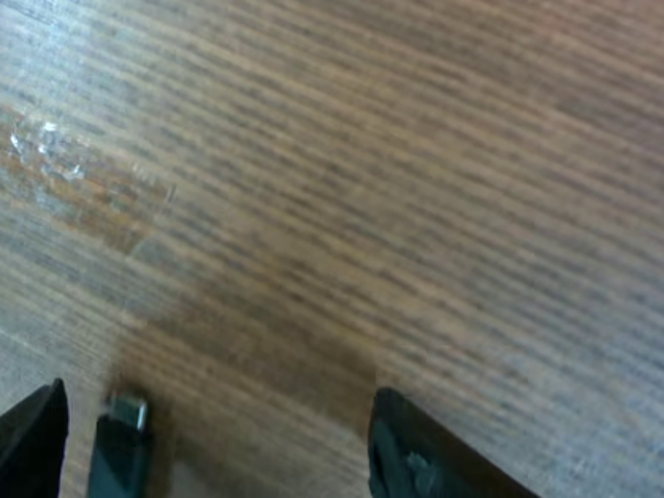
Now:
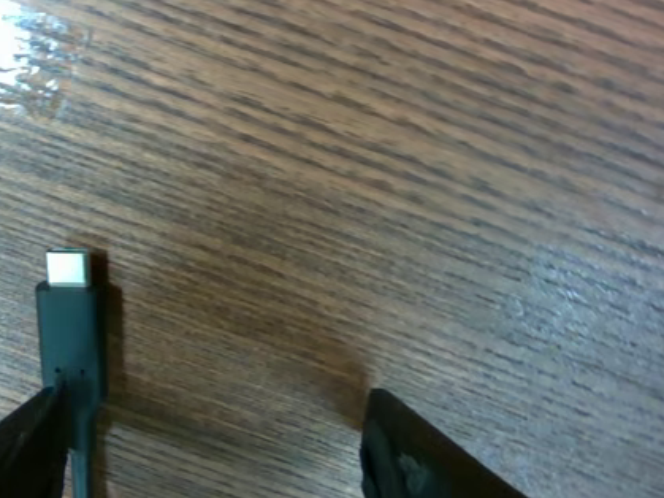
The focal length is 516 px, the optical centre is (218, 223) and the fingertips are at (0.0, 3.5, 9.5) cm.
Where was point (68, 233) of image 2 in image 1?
[125, 356]
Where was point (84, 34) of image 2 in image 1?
[168, 189]
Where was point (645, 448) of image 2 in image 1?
out of view
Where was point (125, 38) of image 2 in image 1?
[202, 198]
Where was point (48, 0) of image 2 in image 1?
[141, 157]
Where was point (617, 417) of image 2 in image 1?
out of view
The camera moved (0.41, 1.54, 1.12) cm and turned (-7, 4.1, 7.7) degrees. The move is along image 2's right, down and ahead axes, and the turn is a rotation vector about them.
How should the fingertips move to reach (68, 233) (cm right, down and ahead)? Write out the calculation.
Match in image 1: (125, 356)
Lens distortion: small
Without the rotation = (125, 356) rotated by (7, -4.1, -7.7) degrees = (104, 306)
Parallax in y = 306 - 233 = 73 px
Pixels from centre = 306 - 223 = 83 px
Depth = (focal length * move down - pixels from centre * move ahead) / parallax = (516 * 1.54 - 83 * 1.12) / 73 = (794.64 - 92.96) / 73 = 701.68 / 73 = 9.6 cm
Right of the camera = (x - centre x) * depth / focal length = (68 - 218) * 9.6 / 516 = -2.8 cm
Down from the camera = (y - centre y) * depth / focal length = (233 - 223) * 9.6 / 516 = 0.2 cm
Offset = (right, down, depth) - fingertips = (-2.8, 0.2, 9.6) - (0.0, 3.5, 9.5) = (-2.8, -3.3, 0.1) cm
Would closing now pinch that exact spot? no
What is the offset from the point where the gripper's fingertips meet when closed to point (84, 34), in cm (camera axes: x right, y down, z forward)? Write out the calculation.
Match in image 1: (168, 189)
Lens distortion: small
Without the rotation = (168, 189) rotated by (7, -4.1, -7.7) degrees = (121, 134)
Parallax in y = 134 - 34 = 100 px
Pixels from centre = 134 - 223 = -89 px
Depth = (focal length * move down - pixels from centre * move ahead) / parallax = (516 * 1.54 - (-89) * 1.12) / 100 = (794.64 - (-99.68)) / 100 = 894.32 / 100 = 8.9 cm
Right of the camera = (x - centre x) * depth / focal length = (84 - 218) * 8.9 / 516 = -2.3 cm
Down from the camera = (y - centre y) * depth / focal length = (34 - 223) * 8.9 / 516 = -3.3 cm
Offset = (right, down, depth) - fingertips = (-2.3, -3.3, 8.9) - (0.0, 3.5, 9.5) = (-2.3, -6.8, -0.6) cm
Would closing now pinch that exact spot? no
